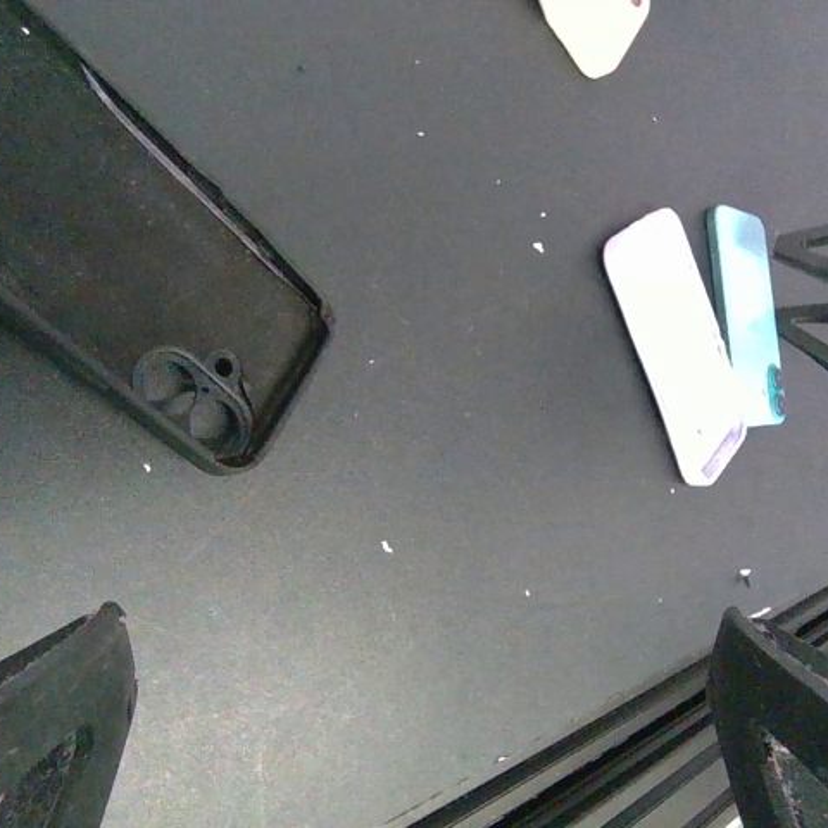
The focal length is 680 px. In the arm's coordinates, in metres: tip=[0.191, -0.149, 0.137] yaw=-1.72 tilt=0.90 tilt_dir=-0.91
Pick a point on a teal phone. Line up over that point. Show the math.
Teal phone: pixel (744, 302)
Where the gripper would land: (128, 586)
Offset right in the image ≈ 0.378 m
Offset up in the image ≈ 0.165 m
Image right, in the arm's axes = (cos(yaw), sin(yaw)) = (cos(-1.72), sin(-1.72)) = (-0.149, -0.989)
Image up, in the arm's axes = (-sin(yaw), cos(yaw)) = (0.989, -0.149)
Move = offset right × image right + offset up × image up = 0.378 × (-0.149, -0.989) + 0.165 × (0.989, -0.149) = (0.107, -0.398) m
New position = tip + move = (0.191, -0.149) + (0.107, -0.398) = (0.298, -0.547) m
Distance to move = √(0.107² + (-0.398)²) = 0.412 m
Lined up already (within 0.02 m)? 0.412 ≥ 0.02, so no
